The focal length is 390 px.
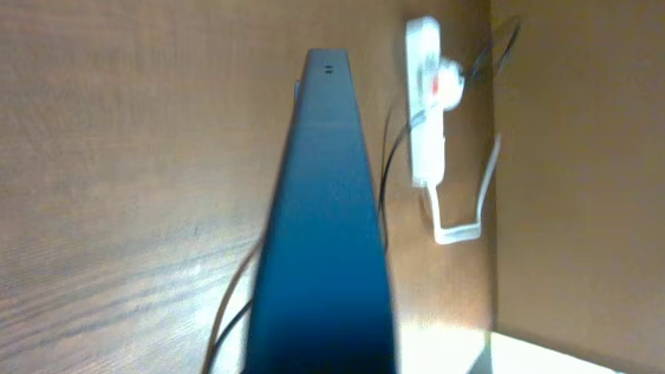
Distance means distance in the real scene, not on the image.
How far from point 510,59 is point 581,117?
18.3 centimetres

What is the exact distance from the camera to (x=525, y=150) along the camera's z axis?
0.806 m

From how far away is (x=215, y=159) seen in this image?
0.276 m

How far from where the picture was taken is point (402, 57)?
500 mm

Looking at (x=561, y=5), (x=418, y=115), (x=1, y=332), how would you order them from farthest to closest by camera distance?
(x=561, y=5)
(x=418, y=115)
(x=1, y=332)

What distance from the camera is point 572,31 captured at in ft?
2.395

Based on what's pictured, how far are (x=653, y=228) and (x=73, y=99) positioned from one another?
2.855ft

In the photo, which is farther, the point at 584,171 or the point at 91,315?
the point at 584,171

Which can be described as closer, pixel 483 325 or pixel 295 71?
pixel 295 71

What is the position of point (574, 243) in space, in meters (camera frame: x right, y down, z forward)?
(0.484, 0.114, 0.767)

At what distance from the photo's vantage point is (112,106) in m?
0.219

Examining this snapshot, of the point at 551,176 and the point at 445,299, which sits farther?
the point at 551,176

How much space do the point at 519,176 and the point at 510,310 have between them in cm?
30.6

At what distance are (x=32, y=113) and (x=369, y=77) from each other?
327 millimetres

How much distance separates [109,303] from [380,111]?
0.345 meters

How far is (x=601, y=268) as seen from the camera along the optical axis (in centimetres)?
74.3

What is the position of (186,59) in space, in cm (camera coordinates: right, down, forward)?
(-9.9, -8.6, 25.6)

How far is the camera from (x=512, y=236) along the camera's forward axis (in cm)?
84.6

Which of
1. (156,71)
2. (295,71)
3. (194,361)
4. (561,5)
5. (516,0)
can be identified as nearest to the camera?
(156,71)

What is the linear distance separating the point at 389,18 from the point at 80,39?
14.26 inches

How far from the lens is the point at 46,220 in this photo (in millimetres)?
194

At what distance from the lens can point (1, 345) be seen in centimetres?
18.1

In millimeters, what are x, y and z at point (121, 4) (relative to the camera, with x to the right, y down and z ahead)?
(-124, -108, 222)
